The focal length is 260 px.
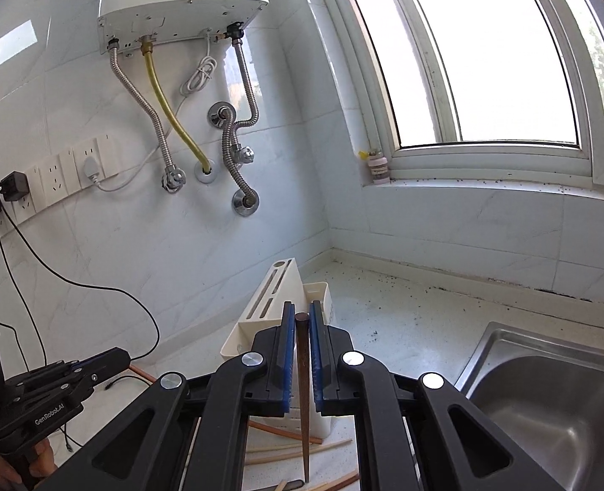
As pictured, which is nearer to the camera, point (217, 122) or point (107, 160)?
point (107, 160)

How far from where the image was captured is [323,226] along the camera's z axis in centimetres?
72.8

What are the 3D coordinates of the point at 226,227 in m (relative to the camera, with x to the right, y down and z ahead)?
(-0.167, -0.039, 0.561)

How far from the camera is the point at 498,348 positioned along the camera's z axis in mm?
301

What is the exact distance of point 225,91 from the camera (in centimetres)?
49.7

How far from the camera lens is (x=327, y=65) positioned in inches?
19.29

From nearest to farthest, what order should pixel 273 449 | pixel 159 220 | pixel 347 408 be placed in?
1. pixel 347 408
2. pixel 273 449
3. pixel 159 220

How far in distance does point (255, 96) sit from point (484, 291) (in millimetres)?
658

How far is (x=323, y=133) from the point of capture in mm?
602

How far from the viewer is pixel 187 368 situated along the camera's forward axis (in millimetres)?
449

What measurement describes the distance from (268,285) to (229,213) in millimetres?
272

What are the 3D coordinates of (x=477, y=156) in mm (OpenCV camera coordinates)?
(337, -171, 396)

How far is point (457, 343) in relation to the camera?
343 millimetres

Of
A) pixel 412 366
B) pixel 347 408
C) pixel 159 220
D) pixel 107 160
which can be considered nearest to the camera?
pixel 347 408

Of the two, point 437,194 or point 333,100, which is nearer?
point 437,194

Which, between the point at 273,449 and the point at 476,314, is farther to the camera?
the point at 476,314

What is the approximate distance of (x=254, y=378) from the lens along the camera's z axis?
72 mm

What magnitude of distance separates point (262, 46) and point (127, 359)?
70.8cm

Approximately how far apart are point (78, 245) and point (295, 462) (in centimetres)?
51.8

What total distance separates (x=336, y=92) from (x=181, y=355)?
2.216ft

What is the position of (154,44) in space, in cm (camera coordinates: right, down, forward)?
(-31.6, -43.1, 36.3)

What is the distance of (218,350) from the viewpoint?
48.8 centimetres

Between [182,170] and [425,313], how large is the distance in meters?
0.53
